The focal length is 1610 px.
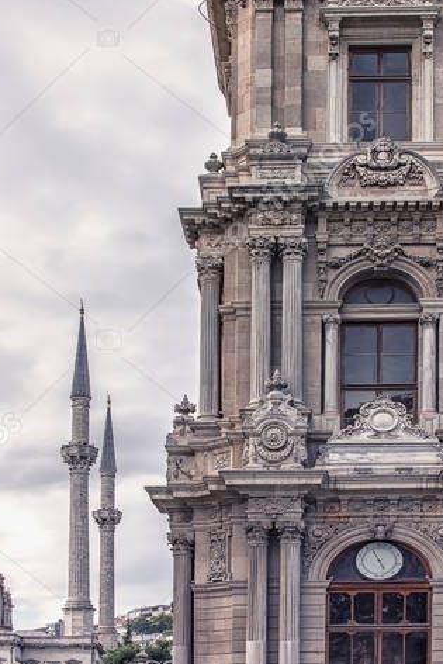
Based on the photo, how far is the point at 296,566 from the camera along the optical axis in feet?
111

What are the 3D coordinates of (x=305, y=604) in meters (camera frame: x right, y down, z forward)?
(1.79, 5.76, 34.46)

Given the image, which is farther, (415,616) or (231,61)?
(231,61)

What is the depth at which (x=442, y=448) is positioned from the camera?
34.9 metres

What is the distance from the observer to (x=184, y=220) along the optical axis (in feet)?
129

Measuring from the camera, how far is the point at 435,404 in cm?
3600

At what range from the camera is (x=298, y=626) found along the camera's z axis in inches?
1344

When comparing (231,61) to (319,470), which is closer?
(319,470)

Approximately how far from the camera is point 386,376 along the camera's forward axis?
121 feet

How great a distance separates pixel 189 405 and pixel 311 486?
635 cm

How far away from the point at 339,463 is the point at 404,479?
4.77 ft

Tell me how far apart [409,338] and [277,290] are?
3.28m

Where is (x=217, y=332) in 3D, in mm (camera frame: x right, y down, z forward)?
(-101, 14, 38877)

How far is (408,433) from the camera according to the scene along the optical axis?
115 feet

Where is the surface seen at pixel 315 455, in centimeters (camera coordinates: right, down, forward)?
(206, 269, 3547)

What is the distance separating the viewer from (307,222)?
36.8 m

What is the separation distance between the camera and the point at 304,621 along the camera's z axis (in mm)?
34382

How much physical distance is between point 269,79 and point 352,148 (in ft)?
8.46

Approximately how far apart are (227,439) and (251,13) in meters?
10.1

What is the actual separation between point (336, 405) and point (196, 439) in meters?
3.73
